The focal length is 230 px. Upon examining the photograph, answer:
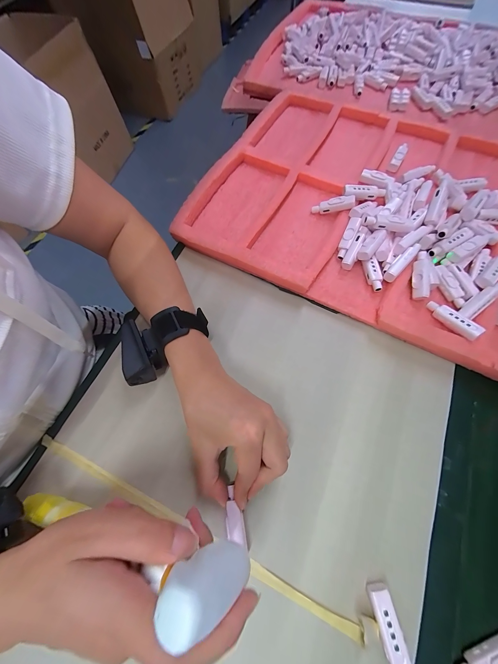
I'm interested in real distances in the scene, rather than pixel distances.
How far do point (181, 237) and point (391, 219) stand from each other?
0.266 meters

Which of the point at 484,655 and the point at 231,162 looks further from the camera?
the point at 231,162

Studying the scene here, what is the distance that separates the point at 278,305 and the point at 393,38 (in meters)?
0.652

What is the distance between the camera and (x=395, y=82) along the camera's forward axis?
1.459 ft

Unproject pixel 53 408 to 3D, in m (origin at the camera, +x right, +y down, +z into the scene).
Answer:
(-0.211, 0.082, 0.253)

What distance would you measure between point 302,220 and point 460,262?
0.659 ft

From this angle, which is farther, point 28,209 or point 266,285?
point 266,285

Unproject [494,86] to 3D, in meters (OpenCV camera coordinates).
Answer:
(0.460, -0.461, 0.440)

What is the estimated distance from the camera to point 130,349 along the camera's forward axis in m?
0.247

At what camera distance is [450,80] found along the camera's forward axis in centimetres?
44.4

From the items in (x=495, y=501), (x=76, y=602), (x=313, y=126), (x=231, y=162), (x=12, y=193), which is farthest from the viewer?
(x=313, y=126)

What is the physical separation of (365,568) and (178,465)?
0.191 m

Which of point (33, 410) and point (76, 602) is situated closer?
point (76, 602)

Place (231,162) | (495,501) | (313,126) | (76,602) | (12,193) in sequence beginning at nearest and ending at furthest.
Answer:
(76,602), (12,193), (495,501), (231,162), (313,126)

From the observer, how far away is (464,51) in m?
0.476

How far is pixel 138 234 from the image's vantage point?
0.882 ft

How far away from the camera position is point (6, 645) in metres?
0.137

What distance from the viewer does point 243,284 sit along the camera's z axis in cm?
31.5

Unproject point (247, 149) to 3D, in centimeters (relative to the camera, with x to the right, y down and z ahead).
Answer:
(-0.2, -28.5, 36.6)

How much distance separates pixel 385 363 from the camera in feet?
0.887

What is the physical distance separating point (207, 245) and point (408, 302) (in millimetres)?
260

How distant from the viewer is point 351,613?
19.2 centimetres

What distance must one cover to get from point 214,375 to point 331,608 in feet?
0.707
